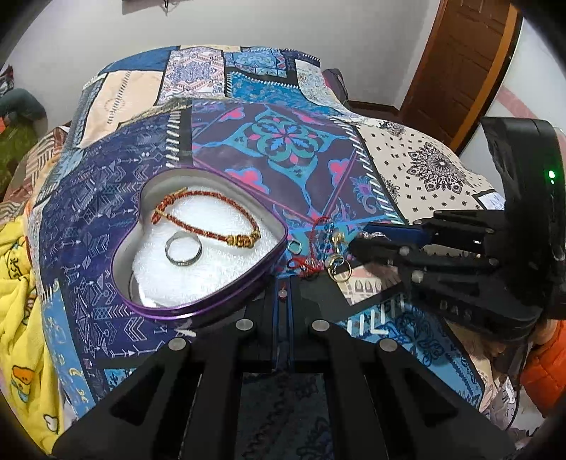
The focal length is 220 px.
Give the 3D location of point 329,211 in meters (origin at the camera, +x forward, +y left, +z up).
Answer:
(0.187, -0.039, 0.015)

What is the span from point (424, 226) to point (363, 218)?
0.202ft

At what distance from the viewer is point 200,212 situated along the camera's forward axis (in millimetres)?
131

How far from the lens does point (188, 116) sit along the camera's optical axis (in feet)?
0.647

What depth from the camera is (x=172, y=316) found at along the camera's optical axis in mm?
86

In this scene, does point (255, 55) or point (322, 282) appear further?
point (255, 55)

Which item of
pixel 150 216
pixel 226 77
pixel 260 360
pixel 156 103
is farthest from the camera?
pixel 226 77

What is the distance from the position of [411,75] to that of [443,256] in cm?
224.9

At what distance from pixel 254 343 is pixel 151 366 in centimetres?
3.8

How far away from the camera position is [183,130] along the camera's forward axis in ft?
0.613

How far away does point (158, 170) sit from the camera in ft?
0.548

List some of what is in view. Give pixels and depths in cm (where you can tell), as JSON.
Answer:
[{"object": "red braided bracelet", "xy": [205, 230]}, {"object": "wooden door", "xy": [456, 64]}, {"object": "purple heart-shaped tin", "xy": [198, 311], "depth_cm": 9.2}, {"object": "small grey ring", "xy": [294, 247]}, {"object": "patchwork bedspread", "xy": [276, 149], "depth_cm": 19.8}, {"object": "yellow blanket", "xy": [18, 283]}]

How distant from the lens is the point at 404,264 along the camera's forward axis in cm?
11.9

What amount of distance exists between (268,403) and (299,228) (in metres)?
0.125

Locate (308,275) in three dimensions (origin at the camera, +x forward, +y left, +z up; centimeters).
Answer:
(14.7, -1.7, -3.3)

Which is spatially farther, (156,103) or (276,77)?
(276,77)

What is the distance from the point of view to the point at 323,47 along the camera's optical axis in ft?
3.680

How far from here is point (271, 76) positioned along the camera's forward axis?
52.0 centimetres
